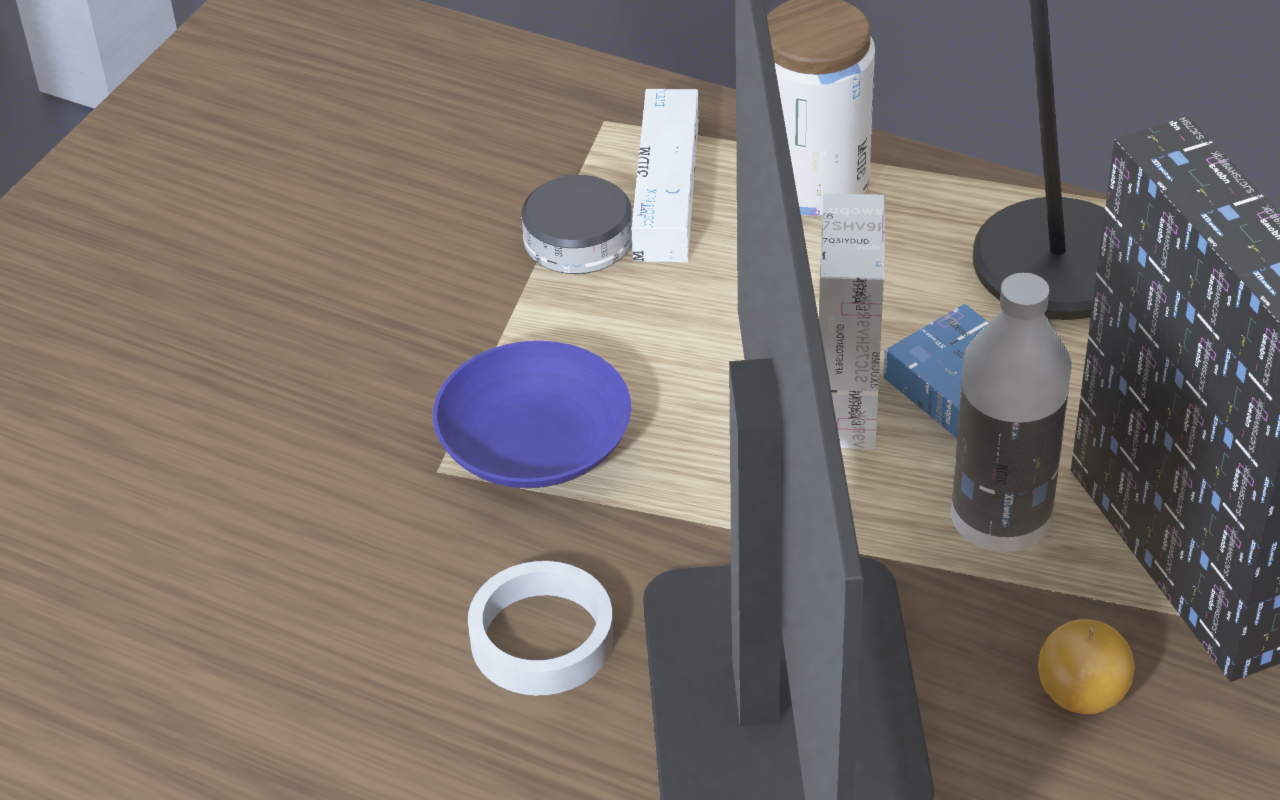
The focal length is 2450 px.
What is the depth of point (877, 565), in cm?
164.6
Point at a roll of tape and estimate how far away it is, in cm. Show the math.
Position in the image: (542, 670)
Edges: (469, 628), (612, 628)
Size in pixels = 612 - 469 = 143 px
True size ≈ 9.4 cm
Distance from the camera = focal length × true size / size in pixels = 2450 × 9.4 / 143 = 161.0 cm
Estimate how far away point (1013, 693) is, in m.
1.58
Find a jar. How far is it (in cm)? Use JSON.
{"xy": [825, 95], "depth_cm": 182.5}
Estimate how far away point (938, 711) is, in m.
1.57
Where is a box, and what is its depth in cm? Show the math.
Position in the image: (665, 176)
Edges: (637, 173), (693, 177)
Size in pixels = √((693 - 637)² + (177 - 173)²) = 56 px
True size ≈ 4.5 cm
Distance from the camera = focal length × true size / size in pixels = 2450 × 4.5 / 56 = 196.9 cm
